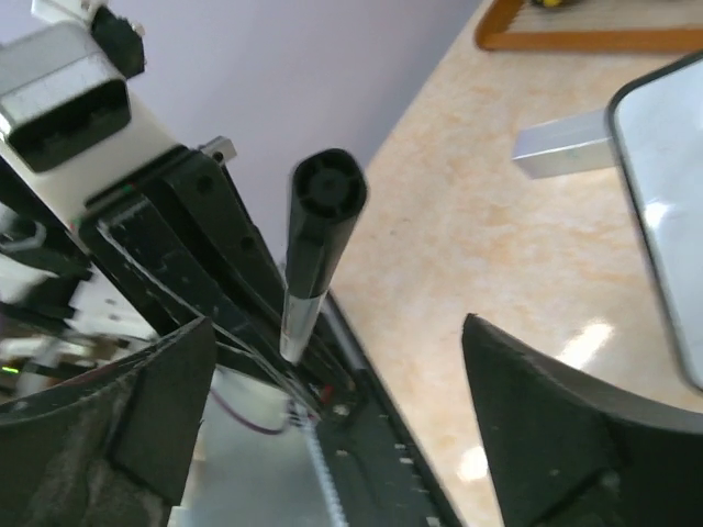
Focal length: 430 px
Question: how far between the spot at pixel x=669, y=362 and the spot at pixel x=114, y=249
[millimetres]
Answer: 373 mm

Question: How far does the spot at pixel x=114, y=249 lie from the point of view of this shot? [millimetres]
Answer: 174 mm

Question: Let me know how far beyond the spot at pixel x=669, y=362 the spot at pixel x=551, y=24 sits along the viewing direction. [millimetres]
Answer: 225 mm

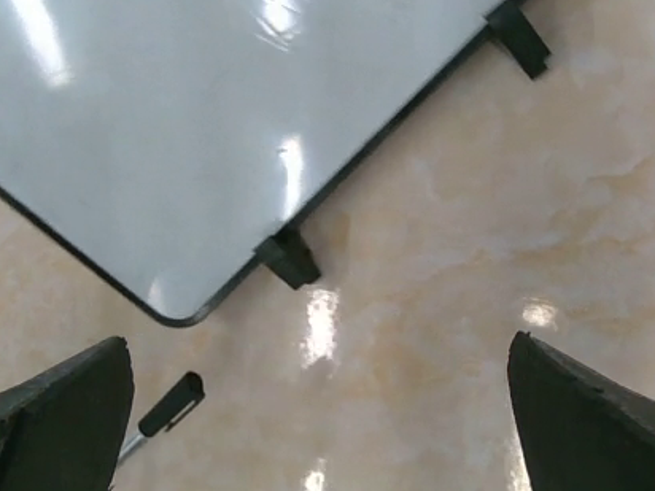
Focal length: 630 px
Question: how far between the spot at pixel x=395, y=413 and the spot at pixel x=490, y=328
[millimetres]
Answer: 64 mm

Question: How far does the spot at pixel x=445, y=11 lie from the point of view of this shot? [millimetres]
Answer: 272 mm

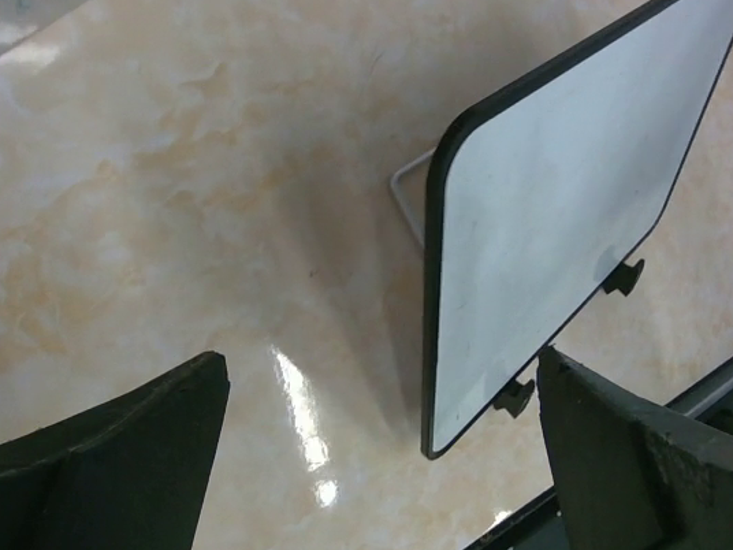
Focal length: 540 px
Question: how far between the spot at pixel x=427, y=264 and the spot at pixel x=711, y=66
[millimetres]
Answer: 276 mm

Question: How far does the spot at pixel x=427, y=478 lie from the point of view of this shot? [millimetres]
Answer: 326 mm

